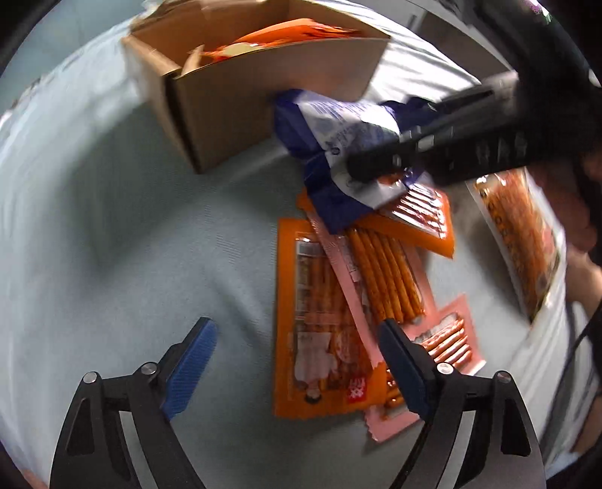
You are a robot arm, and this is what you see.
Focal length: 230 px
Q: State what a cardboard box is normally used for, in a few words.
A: Storing or carrying things
Q: Between the long orange stick-snack packet located at <319, 319> and the point at <285, 94>, what's the distance in cm? Leave out the unit.
A: 13.3
Q: Please compute the straight-line distance between the point at <342, 347> and the point at <409, 227>. (Unit: cm) Leave out the unit.
A: 7.8
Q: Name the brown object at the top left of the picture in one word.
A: Box
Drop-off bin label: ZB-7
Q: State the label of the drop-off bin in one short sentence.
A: The drop-off bin is labelled ZB-7.
Q: In this image, is the point at <342, 347> over 30 centimeters away from the camera? True or false?
A: false
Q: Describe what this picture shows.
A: A black gripper holds a blue-and-white packet above several orange and pink snack packets on a pale cloth-covered surface, with an open cardboard container behind them and another gripper's jaws in the foreground.
